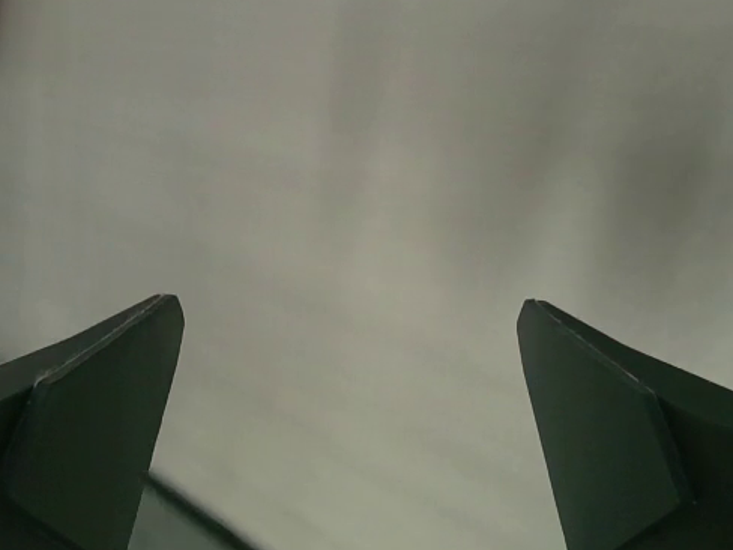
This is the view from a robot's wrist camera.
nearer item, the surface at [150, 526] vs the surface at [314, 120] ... The surface at [314, 120]
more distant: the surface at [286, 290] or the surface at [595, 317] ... The surface at [286, 290]
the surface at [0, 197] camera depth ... 19 inches
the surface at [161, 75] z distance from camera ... 14 inches
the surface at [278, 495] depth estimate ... 14 inches
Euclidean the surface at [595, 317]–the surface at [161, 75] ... 11 inches
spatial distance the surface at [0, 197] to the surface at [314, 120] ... 13 inches
